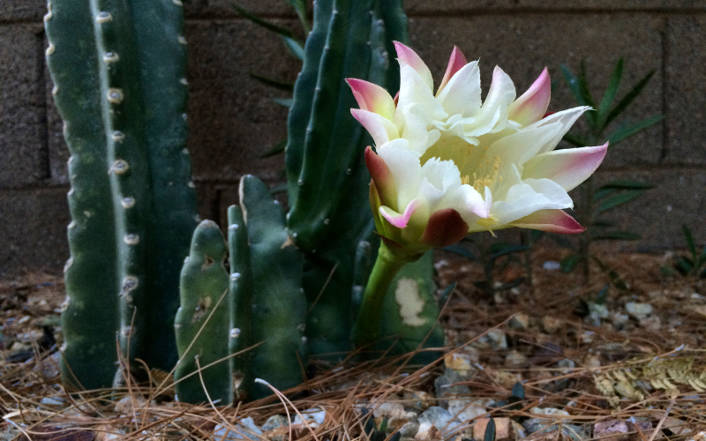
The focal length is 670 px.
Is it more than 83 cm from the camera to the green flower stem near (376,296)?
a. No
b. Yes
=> a
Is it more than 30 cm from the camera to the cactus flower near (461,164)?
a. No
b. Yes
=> b
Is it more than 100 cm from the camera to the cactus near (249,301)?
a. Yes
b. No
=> b
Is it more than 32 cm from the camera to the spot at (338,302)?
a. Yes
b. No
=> a
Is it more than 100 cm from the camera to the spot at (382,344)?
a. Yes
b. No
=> b
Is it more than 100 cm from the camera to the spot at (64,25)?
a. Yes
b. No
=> b
